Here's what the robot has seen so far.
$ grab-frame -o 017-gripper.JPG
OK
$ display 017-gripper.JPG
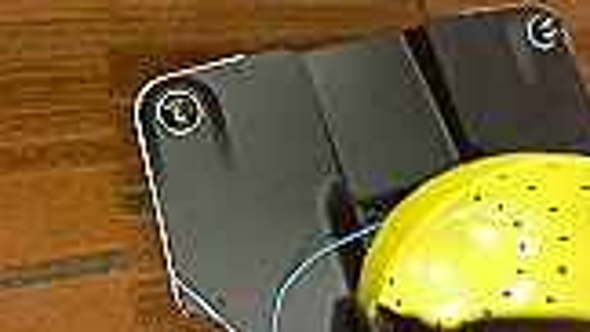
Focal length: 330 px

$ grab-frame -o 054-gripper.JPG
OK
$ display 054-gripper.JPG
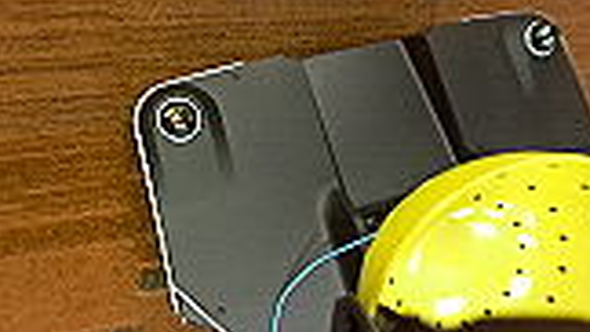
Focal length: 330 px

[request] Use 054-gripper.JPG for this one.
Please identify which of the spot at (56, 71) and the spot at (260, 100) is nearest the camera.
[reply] The spot at (260, 100) sits closer.
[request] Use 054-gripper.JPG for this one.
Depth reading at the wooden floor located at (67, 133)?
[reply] 65.5 cm from the camera.
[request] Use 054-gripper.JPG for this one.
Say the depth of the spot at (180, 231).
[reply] It's 39.8 cm away.
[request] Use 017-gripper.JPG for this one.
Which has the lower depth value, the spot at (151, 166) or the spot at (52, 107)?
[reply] Looks like the spot at (151, 166).
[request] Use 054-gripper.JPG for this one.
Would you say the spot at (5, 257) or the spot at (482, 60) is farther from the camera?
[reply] I'd go with the spot at (5, 257).
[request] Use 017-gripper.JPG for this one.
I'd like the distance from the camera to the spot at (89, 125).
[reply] Somewhere near 64.5 cm.
